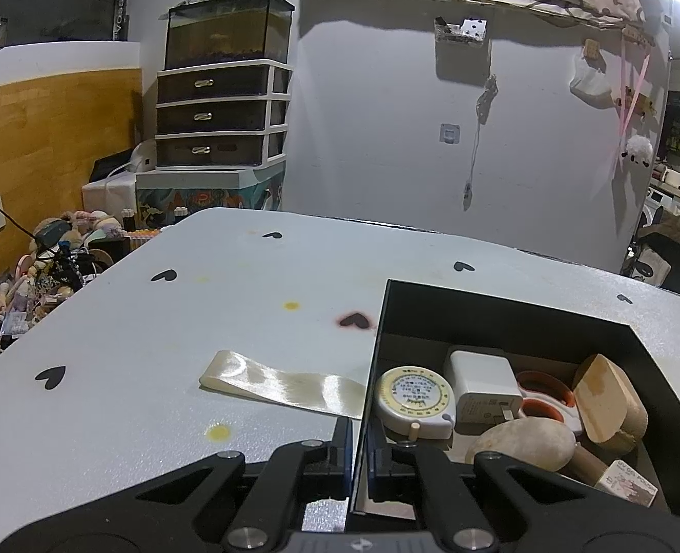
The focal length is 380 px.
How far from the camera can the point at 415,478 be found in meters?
0.085

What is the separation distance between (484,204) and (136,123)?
1.162m

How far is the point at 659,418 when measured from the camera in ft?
0.554

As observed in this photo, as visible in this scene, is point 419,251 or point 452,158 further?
point 452,158

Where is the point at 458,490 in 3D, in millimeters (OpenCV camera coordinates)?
(26, 46, 71)

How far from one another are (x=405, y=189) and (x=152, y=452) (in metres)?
1.024

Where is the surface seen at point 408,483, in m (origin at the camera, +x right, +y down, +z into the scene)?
(0.017, 0.052, 0.085)

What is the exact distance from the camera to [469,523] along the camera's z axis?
2.22 inches

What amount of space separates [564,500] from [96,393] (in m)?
0.281

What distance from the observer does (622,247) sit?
3.243 feet

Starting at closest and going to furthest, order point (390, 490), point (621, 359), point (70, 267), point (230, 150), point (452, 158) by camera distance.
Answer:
point (390, 490) < point (621, 359) < point (70, 267) < point (230, 150) < point (452, 158)

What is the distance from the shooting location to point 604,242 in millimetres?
1000

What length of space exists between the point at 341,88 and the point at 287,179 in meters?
0.326

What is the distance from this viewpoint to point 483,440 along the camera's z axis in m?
0.192

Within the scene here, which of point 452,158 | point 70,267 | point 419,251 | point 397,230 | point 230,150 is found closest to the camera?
point 419,251

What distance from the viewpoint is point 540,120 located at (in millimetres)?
920

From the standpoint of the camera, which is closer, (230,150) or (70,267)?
(70,267)

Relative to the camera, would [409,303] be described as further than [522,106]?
No

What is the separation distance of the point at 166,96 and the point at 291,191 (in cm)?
48.9

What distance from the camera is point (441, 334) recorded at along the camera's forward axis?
26.7cm

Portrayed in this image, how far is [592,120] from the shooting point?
0.871m

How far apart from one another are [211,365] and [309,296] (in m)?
0.135

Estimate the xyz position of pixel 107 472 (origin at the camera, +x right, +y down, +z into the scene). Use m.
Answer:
(-0.137, 0.106, 0.170)
